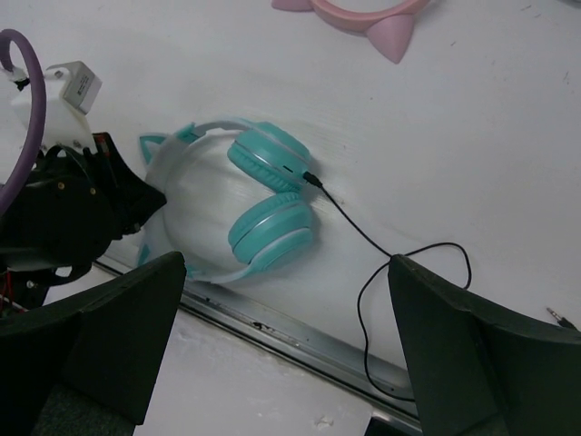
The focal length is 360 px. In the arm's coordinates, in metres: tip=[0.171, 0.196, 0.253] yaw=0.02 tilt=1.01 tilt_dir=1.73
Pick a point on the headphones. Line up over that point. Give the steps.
Headphones: pixel (270, 233)
Where the gripper would land: (344, 260)
Gap right in the image ~ -0.058 m
Gap up in the image ~ 0.024 m
Image right, in the arm's axes = (cos(yaw), sin(yaw)) = (cos(0.02), sin(0.02)) = (1.000, 0.020)
Image up, in the arm's axes = (-sin(yaw), cos(yaw)) = (-0.020, 1.000)
Move = gap right * image right + gap up * image up = -0.058 * (1.000, 0.020) + 0.024 * (-0.020, 1.000) = (-0.058, 0.023) m
Goal = tip + move = (0.171, 0.196) + (-0.058, 0.023) = (0.113, 0.219) m
Length of the move = sqrt((-0.058)**2 + 0.023**2) = 0.062 m
Lined up before moving (within 0.02 m)? 0.062 >= 0.02, so no
